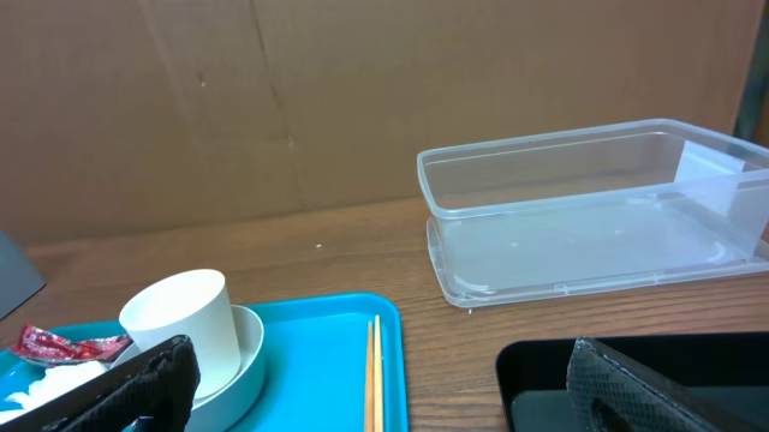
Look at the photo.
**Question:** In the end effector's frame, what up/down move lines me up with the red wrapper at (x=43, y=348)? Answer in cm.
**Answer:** The up/down move of the end effector in its own frame that lines it up with the red wrapper at (x=43, y=348) is 19.8 cm down.

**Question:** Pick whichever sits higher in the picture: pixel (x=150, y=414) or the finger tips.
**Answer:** The finger tips are higher in the picture.

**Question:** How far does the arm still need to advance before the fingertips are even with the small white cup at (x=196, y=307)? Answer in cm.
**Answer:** Approximately 15.3 cm.

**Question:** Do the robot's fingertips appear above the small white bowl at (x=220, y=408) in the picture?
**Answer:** Yes.

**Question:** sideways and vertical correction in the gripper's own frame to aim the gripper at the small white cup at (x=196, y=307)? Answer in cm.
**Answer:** Aligning the claw with the small white cup at (x=196, y=307) in the gripper frame takes 13.3 cm to the left and 10.5 cm down.

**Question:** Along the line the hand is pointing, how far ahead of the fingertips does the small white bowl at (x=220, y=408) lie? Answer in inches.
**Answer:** 4.6 in more.

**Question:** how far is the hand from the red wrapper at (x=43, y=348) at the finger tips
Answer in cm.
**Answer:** My estimate: 43.2 cm.

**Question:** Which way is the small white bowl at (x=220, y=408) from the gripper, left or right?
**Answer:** Left, that's it.

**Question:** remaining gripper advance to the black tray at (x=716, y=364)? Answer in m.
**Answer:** Estimated 0.121 m.

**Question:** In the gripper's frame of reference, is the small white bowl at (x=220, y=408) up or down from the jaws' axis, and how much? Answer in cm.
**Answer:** The gripper's vertical error to the small white bowl at (x=220, y=408), expressed in its own frame, is 16.4 cm down.

